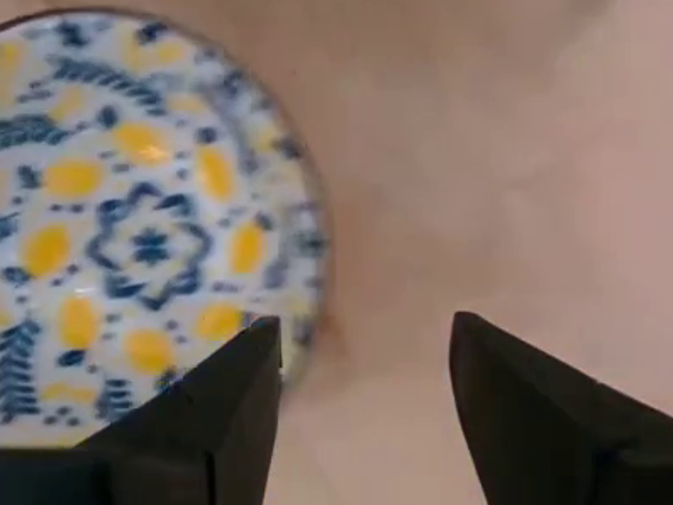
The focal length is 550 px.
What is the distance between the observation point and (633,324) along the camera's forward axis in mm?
187

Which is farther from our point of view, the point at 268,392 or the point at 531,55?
the point at 531,55

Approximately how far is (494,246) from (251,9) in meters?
0.117

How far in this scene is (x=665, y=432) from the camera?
0.063 metres

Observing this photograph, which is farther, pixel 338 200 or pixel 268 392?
pixel 338 200

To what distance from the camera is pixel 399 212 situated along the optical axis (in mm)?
189

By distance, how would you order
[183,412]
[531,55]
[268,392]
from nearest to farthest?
[183,412], [268,392], [531,55]

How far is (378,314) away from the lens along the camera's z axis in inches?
7.56

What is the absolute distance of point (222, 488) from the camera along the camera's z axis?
0.063 meters

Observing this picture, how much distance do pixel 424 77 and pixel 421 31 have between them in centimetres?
1.5

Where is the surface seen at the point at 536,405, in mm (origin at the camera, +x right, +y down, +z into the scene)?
(26, 20, 73)

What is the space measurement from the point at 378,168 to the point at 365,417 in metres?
0.088

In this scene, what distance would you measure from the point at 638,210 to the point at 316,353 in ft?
0.389

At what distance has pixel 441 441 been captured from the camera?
194mm

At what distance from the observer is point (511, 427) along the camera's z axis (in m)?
0.080

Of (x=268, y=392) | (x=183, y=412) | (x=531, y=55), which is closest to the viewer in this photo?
(x=183, y=412)

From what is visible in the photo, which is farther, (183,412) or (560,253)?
(560,253)

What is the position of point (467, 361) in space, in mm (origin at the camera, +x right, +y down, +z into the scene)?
(22, 19, 96)

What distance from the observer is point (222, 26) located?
7.38 inches

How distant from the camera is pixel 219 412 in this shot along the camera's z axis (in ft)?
0.214

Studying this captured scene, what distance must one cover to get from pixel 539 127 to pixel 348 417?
0.119 meters

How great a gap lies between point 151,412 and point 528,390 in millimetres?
49

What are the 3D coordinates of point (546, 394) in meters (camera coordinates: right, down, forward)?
(0.027, 0.018, 0.072)
